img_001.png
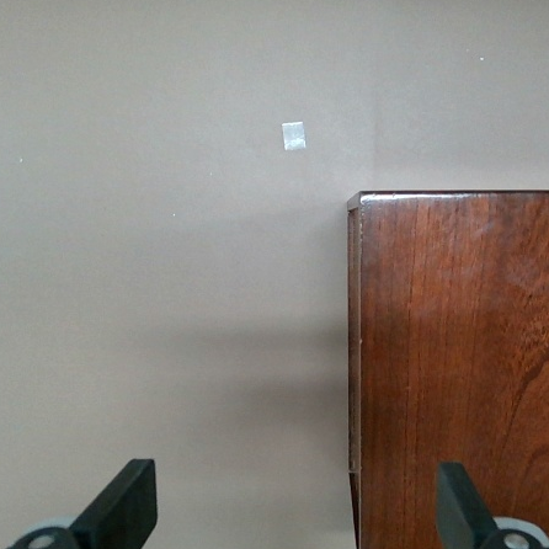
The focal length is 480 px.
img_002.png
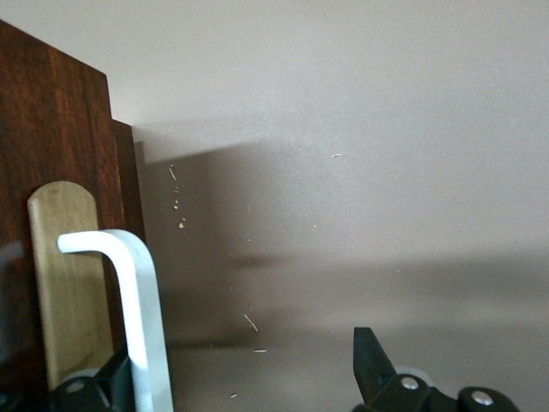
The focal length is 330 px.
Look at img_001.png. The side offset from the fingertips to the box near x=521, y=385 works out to 16.2 centimetres right.
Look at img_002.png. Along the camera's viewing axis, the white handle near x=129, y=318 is 12.2 centimetres out.
